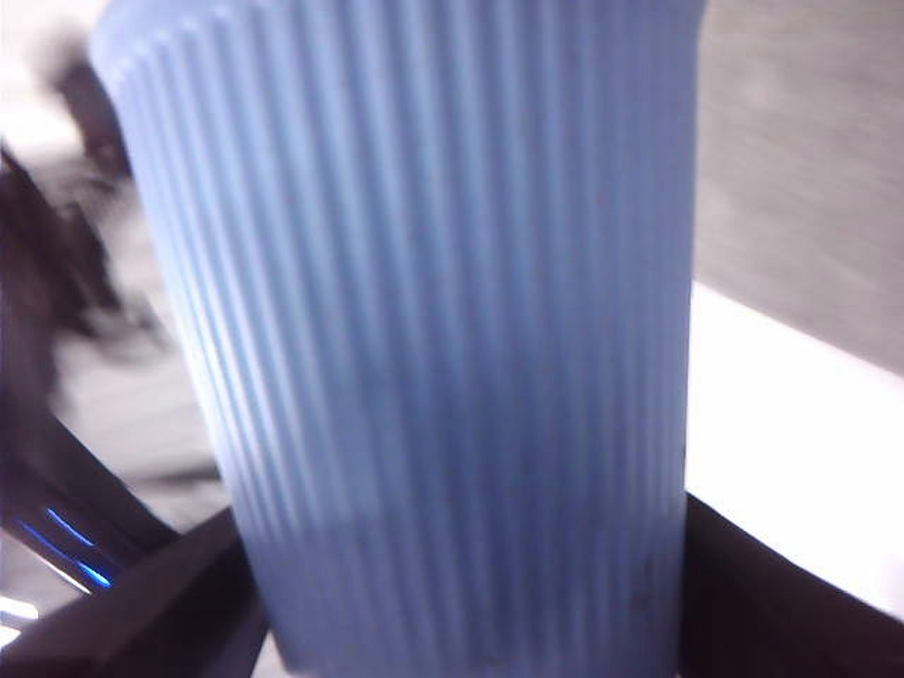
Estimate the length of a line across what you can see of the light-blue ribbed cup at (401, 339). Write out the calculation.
Physical size ≈ 6.2 cm
Edge pixels: (182, 339), (685, 339)
Size in the image = 685 - 182 = 503 px
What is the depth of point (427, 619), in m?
0.076
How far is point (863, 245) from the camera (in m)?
0.242
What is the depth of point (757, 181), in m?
0.282
